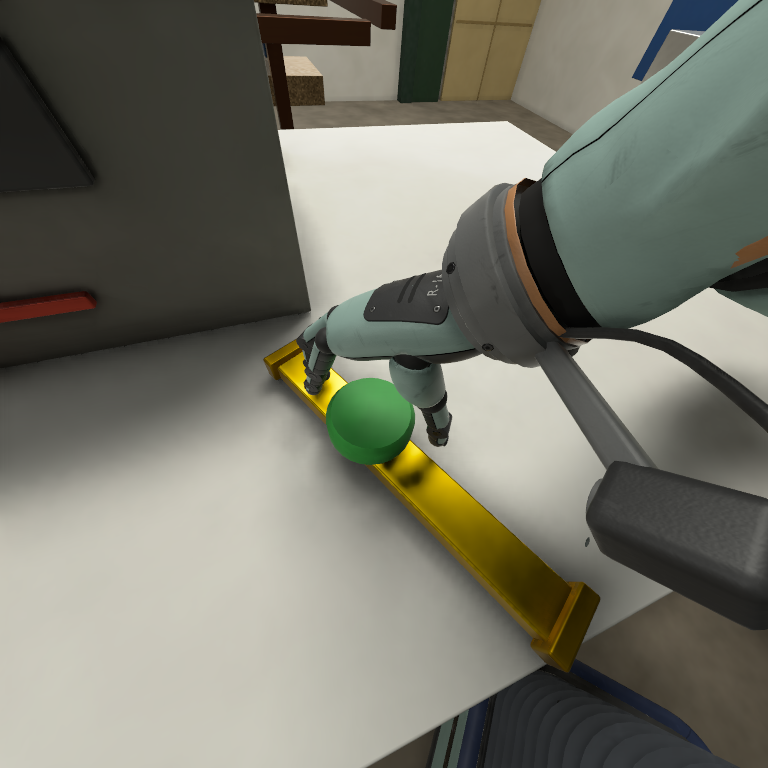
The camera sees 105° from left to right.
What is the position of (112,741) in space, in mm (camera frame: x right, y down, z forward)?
(-130, 171, 140)

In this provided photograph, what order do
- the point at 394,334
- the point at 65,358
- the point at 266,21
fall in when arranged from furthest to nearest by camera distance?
1. the point at 266,21
2. the point at 65,358
3. the point at 394,334

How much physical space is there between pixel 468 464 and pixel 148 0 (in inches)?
12.12

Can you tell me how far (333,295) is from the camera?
12.81 inches

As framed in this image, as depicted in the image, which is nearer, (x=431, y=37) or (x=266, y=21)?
(x=266, y=21)

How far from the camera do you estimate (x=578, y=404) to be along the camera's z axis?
3.06 inches

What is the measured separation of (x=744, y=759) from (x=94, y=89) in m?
1.519

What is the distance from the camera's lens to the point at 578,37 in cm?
289.0

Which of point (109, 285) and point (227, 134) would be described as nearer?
point (227, 134)

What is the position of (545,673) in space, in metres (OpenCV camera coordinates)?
(0.302, 0.541, 0.549)

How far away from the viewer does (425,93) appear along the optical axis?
11.186ft

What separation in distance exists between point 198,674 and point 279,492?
9.6 centimetres

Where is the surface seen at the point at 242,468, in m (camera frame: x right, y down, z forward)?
(-0.104, 0.062, 0.215)

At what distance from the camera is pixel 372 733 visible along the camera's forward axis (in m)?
0.147

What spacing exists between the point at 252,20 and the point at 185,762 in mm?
362

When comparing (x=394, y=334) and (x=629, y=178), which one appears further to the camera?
(x=394, y=334)

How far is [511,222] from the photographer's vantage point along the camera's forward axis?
84mm

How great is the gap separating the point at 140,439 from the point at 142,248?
5.52 inches

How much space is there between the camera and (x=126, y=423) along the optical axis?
228 millimetres

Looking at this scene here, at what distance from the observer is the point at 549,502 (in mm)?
215

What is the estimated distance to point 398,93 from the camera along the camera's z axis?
3378 mm

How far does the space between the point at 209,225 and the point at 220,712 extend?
11.48 inches

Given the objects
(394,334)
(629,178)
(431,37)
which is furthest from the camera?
(431,37)
